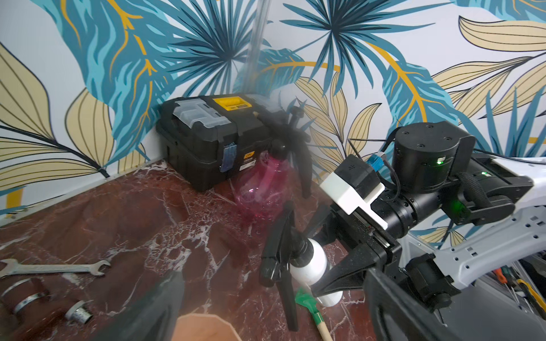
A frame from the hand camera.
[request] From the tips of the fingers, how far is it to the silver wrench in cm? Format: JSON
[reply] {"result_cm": 41.3}
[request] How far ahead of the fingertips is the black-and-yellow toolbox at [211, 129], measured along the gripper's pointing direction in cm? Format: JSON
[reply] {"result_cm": 38.7}
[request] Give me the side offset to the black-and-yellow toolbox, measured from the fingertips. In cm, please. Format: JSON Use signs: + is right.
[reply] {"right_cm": -14.7}
